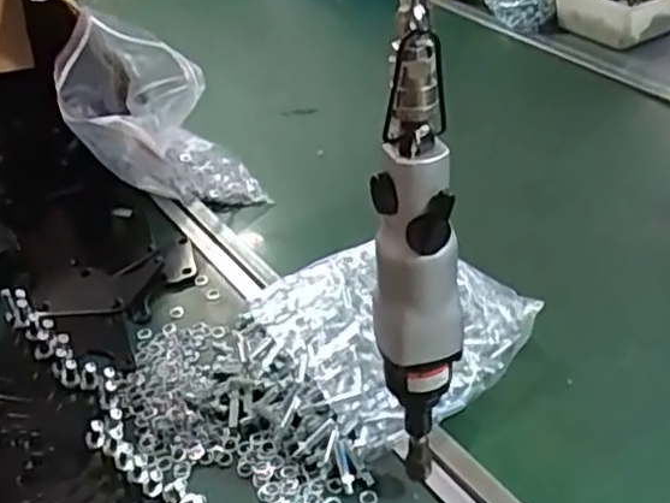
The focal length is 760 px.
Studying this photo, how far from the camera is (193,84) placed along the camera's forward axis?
68.6 cm

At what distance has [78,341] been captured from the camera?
654 mm

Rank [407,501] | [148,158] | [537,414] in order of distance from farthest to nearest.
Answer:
[148,158] → [537,414] → [407,501]

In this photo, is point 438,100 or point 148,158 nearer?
point 438,100

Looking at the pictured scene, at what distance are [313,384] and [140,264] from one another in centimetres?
24.2

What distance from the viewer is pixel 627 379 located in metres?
0.62

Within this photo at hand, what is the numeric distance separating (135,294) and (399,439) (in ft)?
0.95

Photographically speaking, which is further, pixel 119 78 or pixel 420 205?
pixel 119 78

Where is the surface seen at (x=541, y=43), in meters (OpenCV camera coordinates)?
(0.337, -0.338, 1.222)

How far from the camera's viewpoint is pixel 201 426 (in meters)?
0.58

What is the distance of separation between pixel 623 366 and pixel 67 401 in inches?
17.60

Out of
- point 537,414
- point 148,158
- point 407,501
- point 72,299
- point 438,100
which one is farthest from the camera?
point 148,158

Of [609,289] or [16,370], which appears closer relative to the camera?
[16,370]

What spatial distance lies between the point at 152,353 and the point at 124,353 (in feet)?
0.08

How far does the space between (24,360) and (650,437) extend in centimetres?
49.1

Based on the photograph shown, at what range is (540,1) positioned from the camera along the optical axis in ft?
3.98

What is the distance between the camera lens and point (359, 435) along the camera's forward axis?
1.837 ft

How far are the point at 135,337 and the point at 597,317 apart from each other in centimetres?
41.4

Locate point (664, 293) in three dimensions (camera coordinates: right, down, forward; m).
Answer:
(0.312, 0.039, 0.711)

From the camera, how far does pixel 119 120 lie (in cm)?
64.8

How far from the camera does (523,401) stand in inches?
23.64

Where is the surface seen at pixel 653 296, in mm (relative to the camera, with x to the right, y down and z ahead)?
(301, 43, 708)

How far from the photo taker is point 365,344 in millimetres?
611
